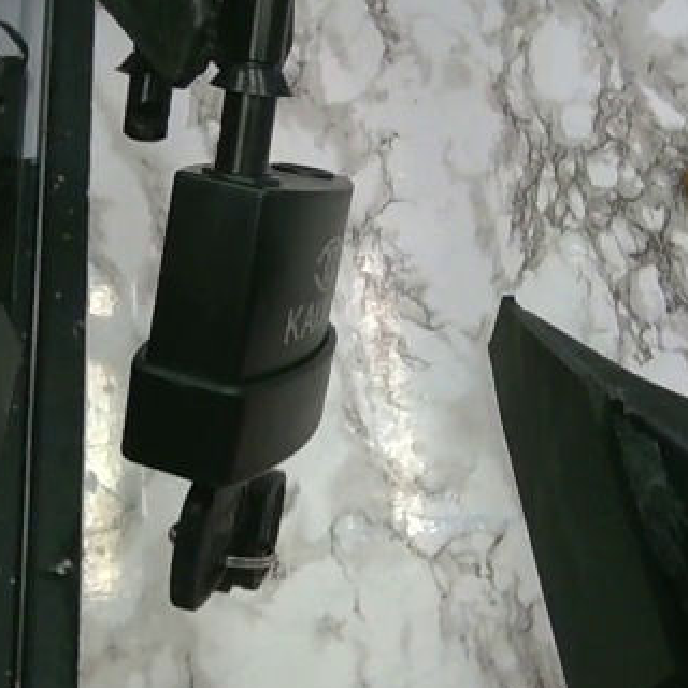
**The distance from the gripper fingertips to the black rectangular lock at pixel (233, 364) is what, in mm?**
22 millimetres.

